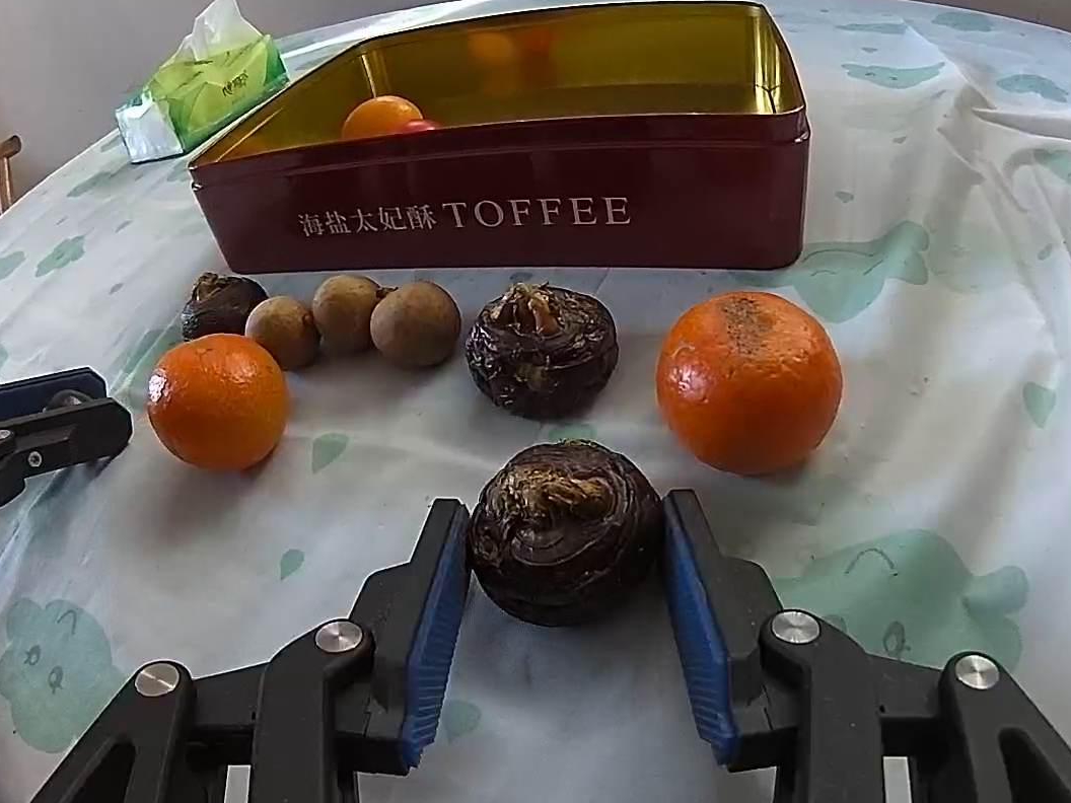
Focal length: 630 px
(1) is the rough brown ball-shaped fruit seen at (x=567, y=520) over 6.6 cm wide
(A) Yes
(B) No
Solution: (B)
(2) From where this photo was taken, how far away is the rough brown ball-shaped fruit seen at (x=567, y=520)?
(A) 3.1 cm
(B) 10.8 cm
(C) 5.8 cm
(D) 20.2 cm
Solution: (B)
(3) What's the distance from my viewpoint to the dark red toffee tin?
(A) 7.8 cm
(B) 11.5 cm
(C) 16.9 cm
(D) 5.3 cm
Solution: (C)
